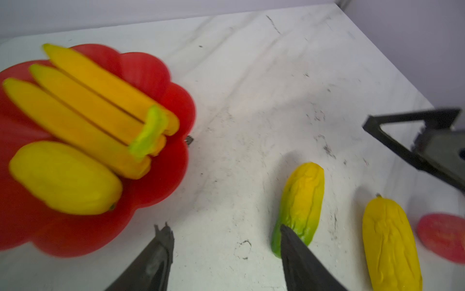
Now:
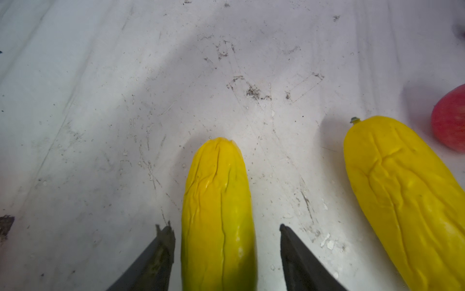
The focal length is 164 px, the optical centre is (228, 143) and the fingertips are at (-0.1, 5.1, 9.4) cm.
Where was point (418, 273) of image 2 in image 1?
[380, 273]
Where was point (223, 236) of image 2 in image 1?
[312, 203]
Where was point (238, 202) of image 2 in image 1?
[320, 195]
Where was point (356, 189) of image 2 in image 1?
[365, 226]
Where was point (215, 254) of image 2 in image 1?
[306, 208]
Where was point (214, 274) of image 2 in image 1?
[304, 215]
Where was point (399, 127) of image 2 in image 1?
[399, 209]
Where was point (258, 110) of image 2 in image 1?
[326, 160]
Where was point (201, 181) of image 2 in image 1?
[307, 177]
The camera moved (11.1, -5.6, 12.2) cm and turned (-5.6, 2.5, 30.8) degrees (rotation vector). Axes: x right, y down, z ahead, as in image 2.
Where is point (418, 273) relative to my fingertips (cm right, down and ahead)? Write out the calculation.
In image 1: (380, 273)
Lens distortion: small
Without the rotation = (380, 273) rotated by (5.6, -2.5, -30.8) degrees = (398, 161)
Shift in y = 161 - 273 = -112 px
Pixels from centre = 161 - 143 = 18 px
Depth = (focal length * move down - pixels from centre * move ahead) / shift = (164 * (-5.6) - 18 * 12.2) / (-112) = (-918.4 - 219.6) / (-112) = -1138 / (-112) = 10.2 cm
Right of the camera: about 11.8 cm
Down from the camera: about 7.6 cm
Offset = (right, down, depth) - fingertips = (11.8, 7.6, 10.2) - (-0.1, 5.1, 9.4) = (11.9, 2.5, 0.8) cm
Between the fingers? no
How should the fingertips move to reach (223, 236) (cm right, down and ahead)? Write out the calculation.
In image 1: (312, 203)
Lens distortion: small
Without the rotation = (312, 203) rotated by (5.6, -2.5, -30.8) degrees = (316, 138)
Shift in y = 138 - 236 = -98 px
Pixels from centre = 138 - 143 = -5 px
Depth = (focal length * move down - pixels from centre * move ahead) / shift = (164 * (-5.6) - (-5) * 12.2) / (-98) = (-918.4 - (-61)) / (-98) = -857.4 / (-98) = 8.7 cm
Right of the camera: about -0.3 cm
Down from the camera: about 4.6 cm
Offset = (right, down, depth) - fingertips = (-0.3, 4.6, 8.7) - (-0.1, 5.1, 9.4) = (-0.2, -0.5, -0.7) cm
Between the fingers? yes
